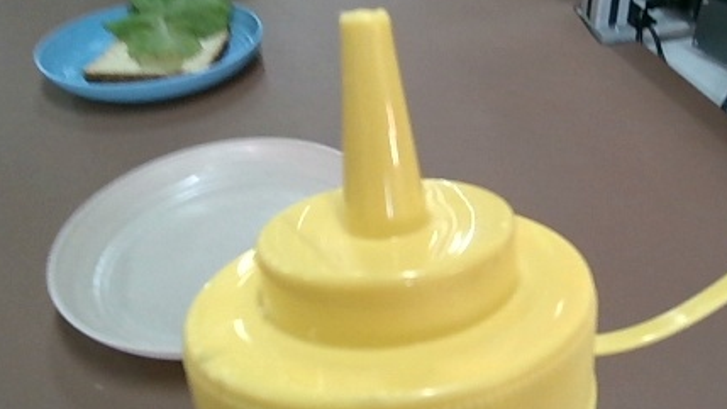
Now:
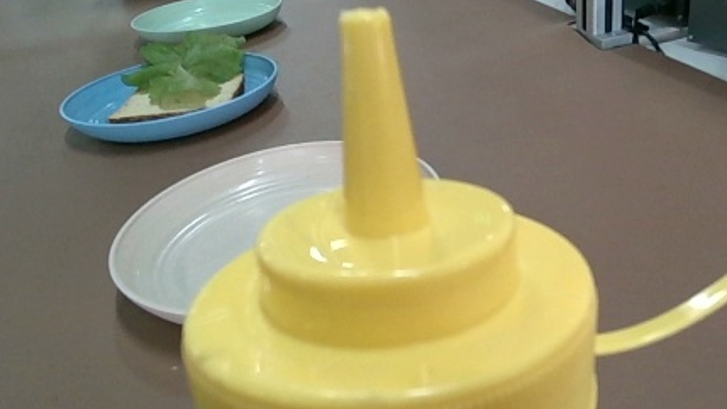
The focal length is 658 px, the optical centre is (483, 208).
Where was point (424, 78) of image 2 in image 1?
[412, 58]
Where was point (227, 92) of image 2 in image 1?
[209, 53]
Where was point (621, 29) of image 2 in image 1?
[625, 22]
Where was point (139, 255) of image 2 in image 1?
[84, 254]
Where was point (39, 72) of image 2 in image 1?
out of view
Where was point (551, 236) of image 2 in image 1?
on the gripper
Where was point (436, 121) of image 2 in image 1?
[411, 116]
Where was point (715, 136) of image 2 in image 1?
[688, 177]
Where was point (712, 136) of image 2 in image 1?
[684, 176]
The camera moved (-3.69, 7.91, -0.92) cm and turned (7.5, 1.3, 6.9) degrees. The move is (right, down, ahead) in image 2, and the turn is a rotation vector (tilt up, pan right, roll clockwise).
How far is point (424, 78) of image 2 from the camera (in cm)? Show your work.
In image 1: (412, 58)
Lens distortion: small
Without the rotation = (412, 58) rotated by (-7.5, -1.3, -6.9) degrees = (386, 156)
Shift in y = 156 - 78 = 78 px
Pixels from centre = 156 - 208 = -52 px
Depth = (focal length · move down - pixels from centre · move ahead) / shift = (658 · 7.91 - (-52) · (-0.92)) / 78 = (5204.78 - 47.84) / 78 = 5156.94 / 78 = 66.1 cm
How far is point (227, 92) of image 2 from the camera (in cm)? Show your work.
In image 1: (209, 53)
Lens distortion: small
Without the rotation = (209, 53) rotated by (-7.5, -1.3, -6.9) degrees = (185, 175)
Shift in y = 175 - 92 = 83 px
Pixels from centre = 175 - 208 = -33 px
Depth = (focal length · move down - pixels from centre · move ahead) / shift = (658 · 7.91 - (-33) · (-0.92)) / 83 = (5204.78 - 30.36) / 83 = 5174.42 / 83 = 62.3 cm
